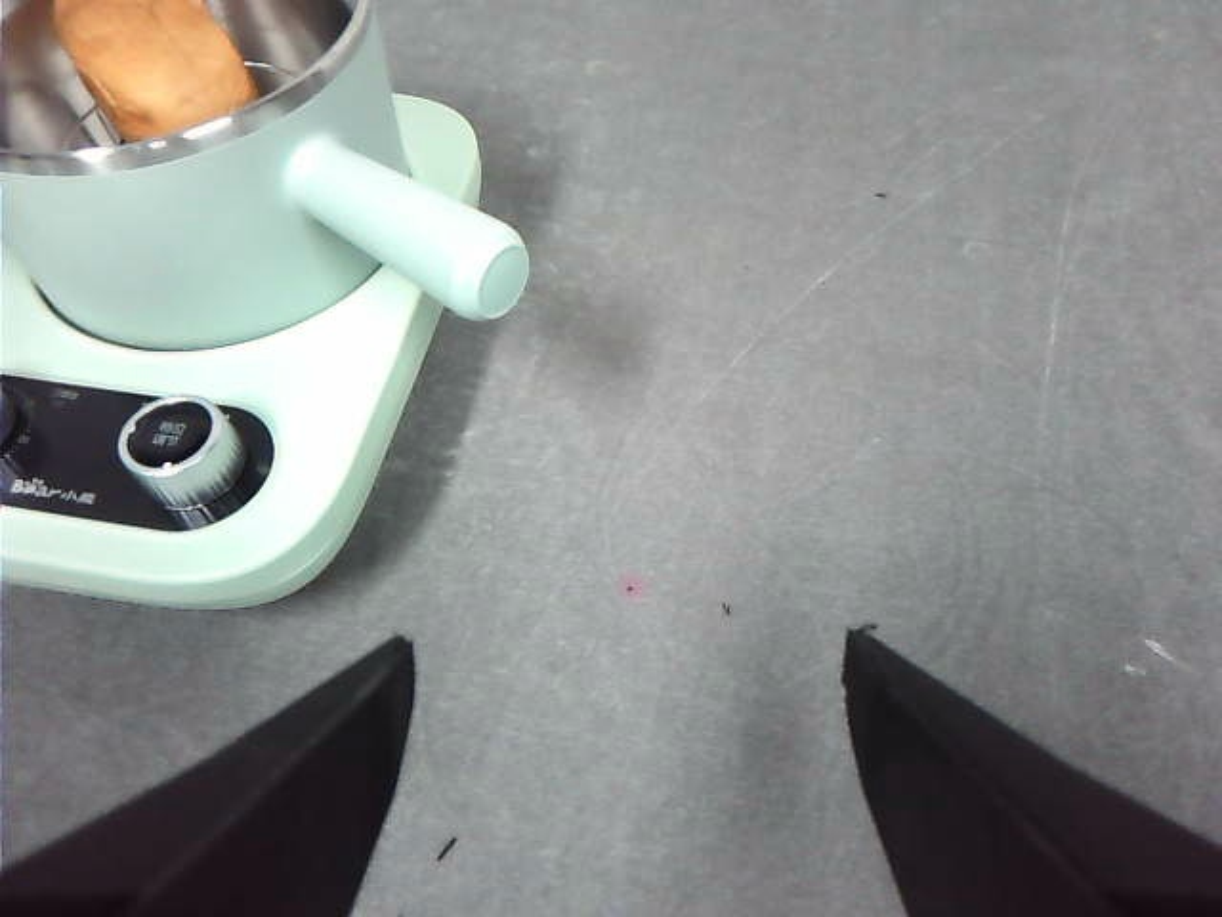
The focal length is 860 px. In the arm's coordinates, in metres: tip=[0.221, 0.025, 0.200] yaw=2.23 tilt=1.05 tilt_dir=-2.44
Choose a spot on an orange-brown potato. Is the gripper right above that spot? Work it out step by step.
Orange-brown potato: pixel (155, 65)
Spot straight below the gripper: below the picture
Error right in the picture: about -0.155 m
Error up in the picture: about 0.213 m
Picture right, in the arm's axes = (cos(yaw), sin(yaw)) = (cos(2.23), sin(2.23)) = (-0.612, 0.790)
Picture up, in the arm's axes = (-sin(yaw), cos(yaw)) = (-0.790, -0.612)
Move = error right * picture right + error up * picture up = -0.155 * (-0.612, 0.790) + 0.213 * (-0.790, -0.612) = (-0.073, -0.253) m
New position = tip + move = (0.221, 0.025) + (-0.073, -0.253) = (0.148, -0.228) m
Length of the move = sqrt((-0.073)^2 + (-0.253)^2) = 0.263 m
Lined up (within 0.02 m)? 0.263 >= 0.02, so no
